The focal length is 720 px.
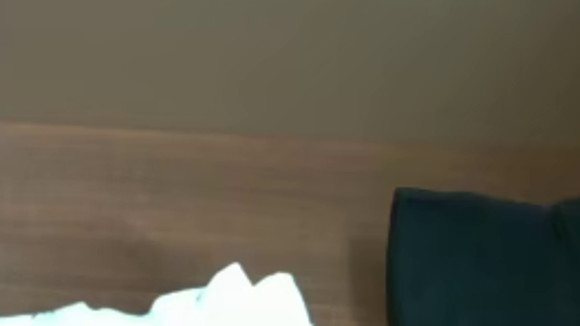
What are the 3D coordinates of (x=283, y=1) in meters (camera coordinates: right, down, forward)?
(-0.005, -0.133, 0.585)

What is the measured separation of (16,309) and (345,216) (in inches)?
9.03

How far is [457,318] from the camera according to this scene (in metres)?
0.361

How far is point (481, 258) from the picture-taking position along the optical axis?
400mm

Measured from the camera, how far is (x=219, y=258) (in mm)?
456

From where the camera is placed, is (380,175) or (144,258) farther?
(380,175)

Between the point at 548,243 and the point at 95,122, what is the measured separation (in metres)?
0.394

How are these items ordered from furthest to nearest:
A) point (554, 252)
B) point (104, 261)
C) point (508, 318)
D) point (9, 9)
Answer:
point (9, 9)
point (104, 261)
point (554, 252)
point (508, 318)

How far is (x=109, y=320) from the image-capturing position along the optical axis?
1.151 feet

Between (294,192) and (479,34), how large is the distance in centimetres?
21.5

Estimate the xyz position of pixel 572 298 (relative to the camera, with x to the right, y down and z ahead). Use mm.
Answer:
(145, 69, 369)

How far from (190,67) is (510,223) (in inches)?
12.02

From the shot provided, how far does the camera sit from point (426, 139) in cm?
64.8

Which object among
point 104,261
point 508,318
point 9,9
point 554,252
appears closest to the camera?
point 508,318

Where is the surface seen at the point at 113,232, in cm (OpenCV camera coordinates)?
(-11.7, 4.6, 47.7)

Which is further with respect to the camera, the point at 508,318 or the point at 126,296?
the point at 126,296

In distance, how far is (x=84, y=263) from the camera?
0.441 meters

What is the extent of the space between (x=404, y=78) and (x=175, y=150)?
8.12 inches

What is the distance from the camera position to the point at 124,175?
1.800ft

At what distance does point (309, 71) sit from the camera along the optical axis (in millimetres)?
615

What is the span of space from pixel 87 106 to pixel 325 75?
0.209 m

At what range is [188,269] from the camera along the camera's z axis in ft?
1.456

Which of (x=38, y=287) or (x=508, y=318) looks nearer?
(x=508, y=318)
